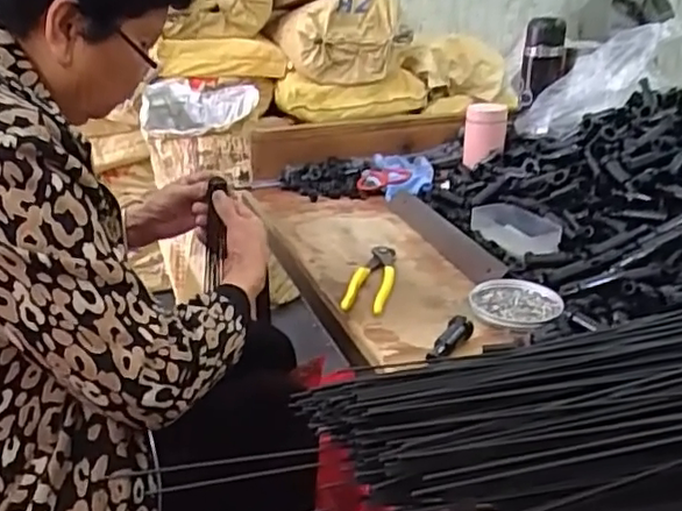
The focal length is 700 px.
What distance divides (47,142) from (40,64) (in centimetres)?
13.5

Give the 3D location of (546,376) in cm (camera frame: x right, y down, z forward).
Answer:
(18.0, 10.8, 64.4)

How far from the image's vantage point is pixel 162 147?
6.410 ft

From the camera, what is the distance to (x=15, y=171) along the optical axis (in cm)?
56.0

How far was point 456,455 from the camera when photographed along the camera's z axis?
686mm

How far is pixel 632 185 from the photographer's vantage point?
860mm

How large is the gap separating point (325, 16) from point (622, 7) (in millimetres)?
1132

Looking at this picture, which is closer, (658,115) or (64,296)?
(64,296)

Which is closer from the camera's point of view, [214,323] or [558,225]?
[214,323]

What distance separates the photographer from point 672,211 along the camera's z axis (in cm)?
82.9

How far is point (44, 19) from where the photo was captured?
0.635m

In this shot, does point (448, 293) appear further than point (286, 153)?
No

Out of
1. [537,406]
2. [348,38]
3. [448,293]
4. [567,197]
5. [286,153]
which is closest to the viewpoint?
[537,406]

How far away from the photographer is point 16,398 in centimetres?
65.1

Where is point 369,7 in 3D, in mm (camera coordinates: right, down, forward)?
(78, -734, 2104)

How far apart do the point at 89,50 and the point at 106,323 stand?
27.2 centimetres

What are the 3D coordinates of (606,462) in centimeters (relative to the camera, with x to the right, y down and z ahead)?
(22.9, 18.1, 63.4)

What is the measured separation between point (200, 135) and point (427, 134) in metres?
0.862

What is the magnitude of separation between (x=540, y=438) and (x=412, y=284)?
0.230 metres

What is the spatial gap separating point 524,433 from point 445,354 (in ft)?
0.324

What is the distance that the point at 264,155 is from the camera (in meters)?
1.183

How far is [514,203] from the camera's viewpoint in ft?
3.089

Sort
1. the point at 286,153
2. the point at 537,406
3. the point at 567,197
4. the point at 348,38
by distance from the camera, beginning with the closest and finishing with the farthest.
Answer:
the point at 537,406
the point at 567,197
the point at 286,153
the point at 348,38
